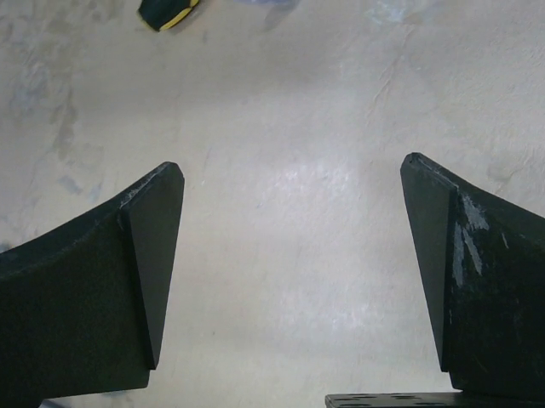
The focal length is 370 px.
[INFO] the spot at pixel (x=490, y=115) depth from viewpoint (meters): 0.215
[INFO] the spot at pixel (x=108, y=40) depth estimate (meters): 0.401
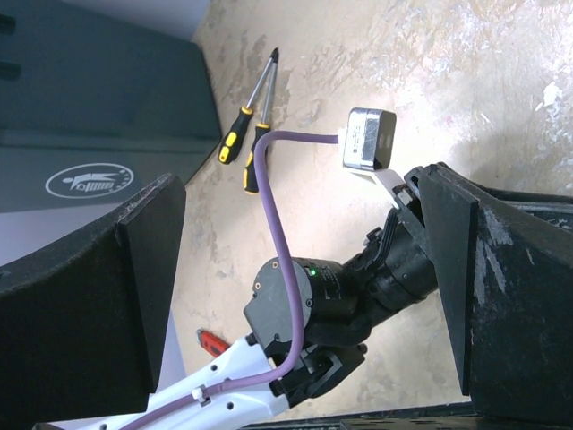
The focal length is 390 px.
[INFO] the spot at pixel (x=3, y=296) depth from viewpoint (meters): 0.065
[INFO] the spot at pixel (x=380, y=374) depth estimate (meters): 0.390
